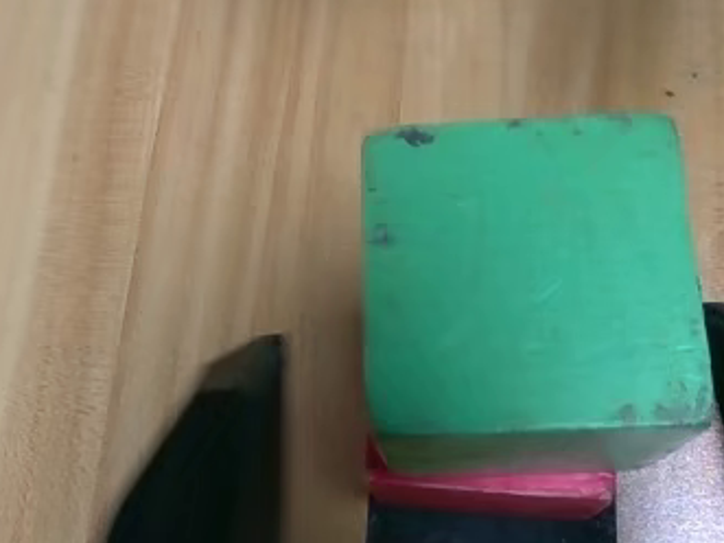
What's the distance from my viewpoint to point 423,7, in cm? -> 21.3 centimeters
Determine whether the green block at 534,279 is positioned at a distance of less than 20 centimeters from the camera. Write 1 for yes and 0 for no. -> 1
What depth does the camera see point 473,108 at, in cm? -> 20.3 centimeters
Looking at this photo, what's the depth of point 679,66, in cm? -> 20.1 centimeters
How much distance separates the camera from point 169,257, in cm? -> 19.6 centimeters
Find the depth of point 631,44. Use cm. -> 20.4 centimeters
